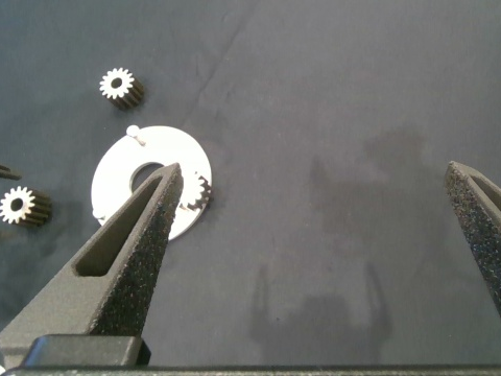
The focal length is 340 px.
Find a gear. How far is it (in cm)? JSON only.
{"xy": [25, 203], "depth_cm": 37.4}
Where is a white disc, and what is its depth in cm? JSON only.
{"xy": [158, 144], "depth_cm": 39.4}
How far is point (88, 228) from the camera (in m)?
0.384
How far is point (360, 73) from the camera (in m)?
0.400
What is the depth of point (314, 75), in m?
0.407
